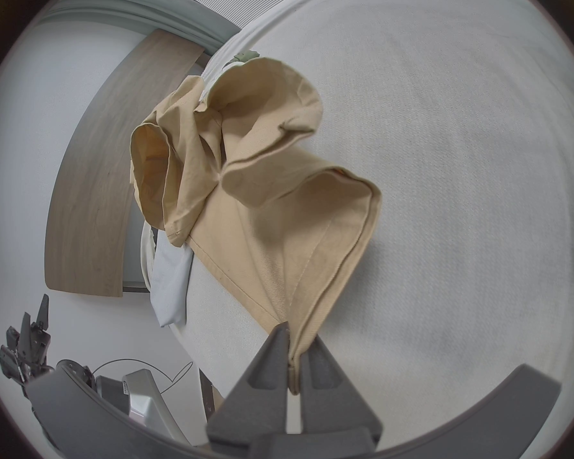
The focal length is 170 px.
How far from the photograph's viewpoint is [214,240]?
169mm

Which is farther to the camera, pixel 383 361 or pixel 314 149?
pixel 314 149

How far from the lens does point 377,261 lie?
0.088 m

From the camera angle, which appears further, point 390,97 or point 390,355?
point 390,97

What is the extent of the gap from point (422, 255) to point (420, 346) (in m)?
0.051

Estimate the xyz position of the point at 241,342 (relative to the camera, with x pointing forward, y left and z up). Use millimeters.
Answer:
(146, 47, -115)

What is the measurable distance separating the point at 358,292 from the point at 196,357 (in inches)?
11.36

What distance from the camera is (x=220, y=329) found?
0.174m

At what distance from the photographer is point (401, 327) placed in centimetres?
7.2

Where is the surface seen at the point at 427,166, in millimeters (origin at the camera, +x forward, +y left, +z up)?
(75, -81, 38)

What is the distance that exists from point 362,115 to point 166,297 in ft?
1.221

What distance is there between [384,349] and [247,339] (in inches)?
4.85

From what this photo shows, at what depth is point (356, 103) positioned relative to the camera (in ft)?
0.368

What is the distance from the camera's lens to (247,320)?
0.474ft

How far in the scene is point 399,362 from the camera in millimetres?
66

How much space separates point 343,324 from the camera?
0.094 metres

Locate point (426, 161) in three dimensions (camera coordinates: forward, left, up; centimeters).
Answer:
(7.6, -8.1, 4.1)

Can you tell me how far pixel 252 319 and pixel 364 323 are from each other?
0.100 metres

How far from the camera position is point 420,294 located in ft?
0.228

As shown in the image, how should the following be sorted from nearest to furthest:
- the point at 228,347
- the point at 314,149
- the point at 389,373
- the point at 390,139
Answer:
the point at 389,373 < the point at 390,139 < the point at 314,149 < the point at 228,347

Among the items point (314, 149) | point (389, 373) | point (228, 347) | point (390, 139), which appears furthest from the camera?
point (228, 347)

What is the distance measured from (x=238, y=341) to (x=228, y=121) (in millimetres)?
229
